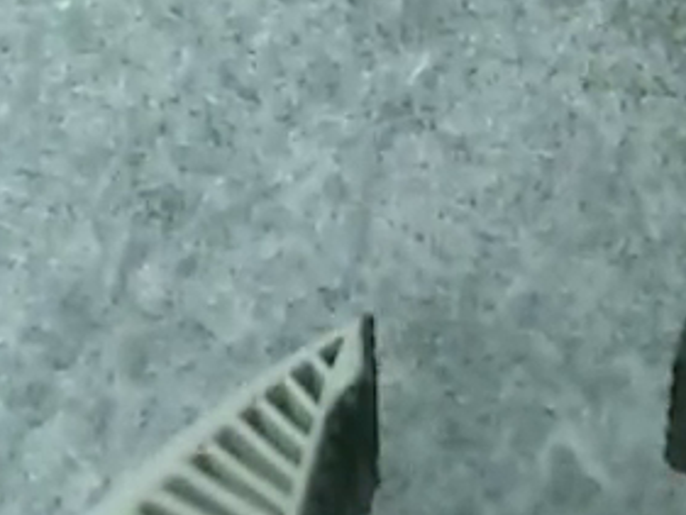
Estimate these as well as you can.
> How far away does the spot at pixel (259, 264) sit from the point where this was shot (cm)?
14.9
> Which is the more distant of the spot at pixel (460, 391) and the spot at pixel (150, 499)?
spot at pixel (460, 391)
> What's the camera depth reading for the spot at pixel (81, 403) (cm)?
14.6
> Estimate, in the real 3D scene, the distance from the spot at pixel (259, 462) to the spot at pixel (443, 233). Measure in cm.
5.5
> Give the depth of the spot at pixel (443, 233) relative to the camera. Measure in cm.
15.1
